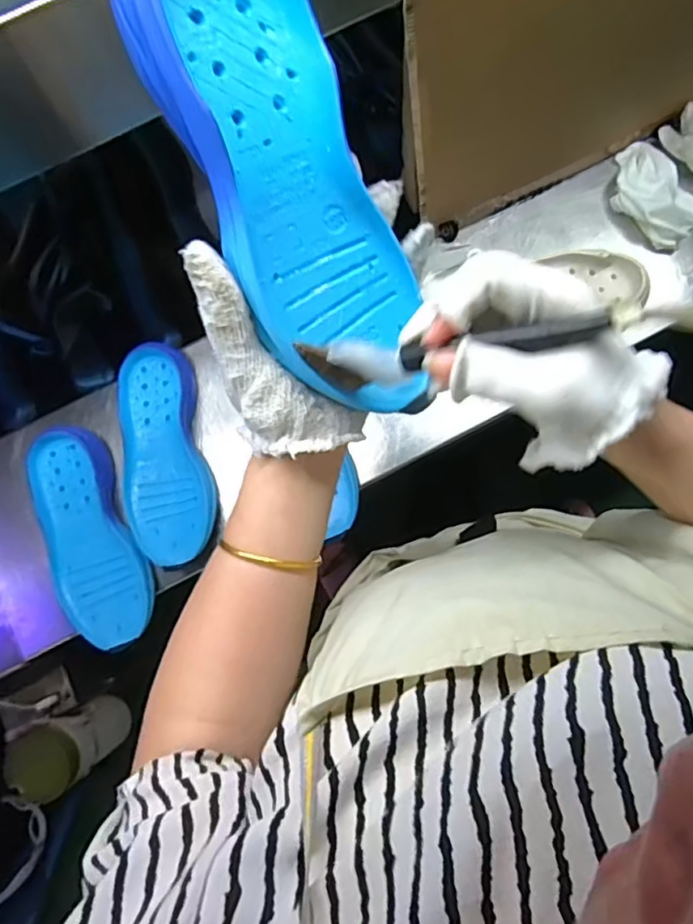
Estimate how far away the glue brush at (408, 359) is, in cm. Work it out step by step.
Edge pixels: (298, 355), (617, 319)
Real size across the view ≈ 15.4 cm
Size in pixels = √((617 - 298)² + (355 - 319)²) = 321 px
Focal length ≈ 610 px
Depth = focal length × real size / size in pixels = 610 × 15.4 / 321 = 29.3 cm
